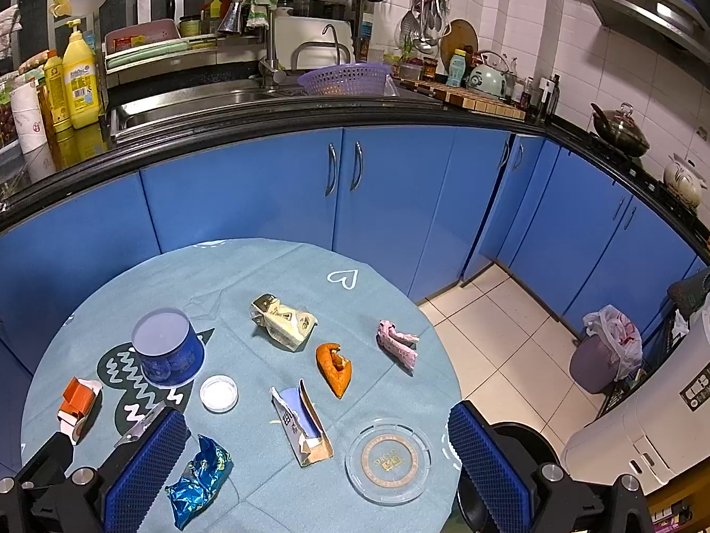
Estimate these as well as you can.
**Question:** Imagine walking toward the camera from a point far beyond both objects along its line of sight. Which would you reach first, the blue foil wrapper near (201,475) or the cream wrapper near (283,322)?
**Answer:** the cream wrapper

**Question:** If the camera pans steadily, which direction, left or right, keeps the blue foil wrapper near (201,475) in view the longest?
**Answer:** left

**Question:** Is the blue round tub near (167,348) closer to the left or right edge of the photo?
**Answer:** left

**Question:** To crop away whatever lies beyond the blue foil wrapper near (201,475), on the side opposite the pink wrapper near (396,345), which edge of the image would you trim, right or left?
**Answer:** left

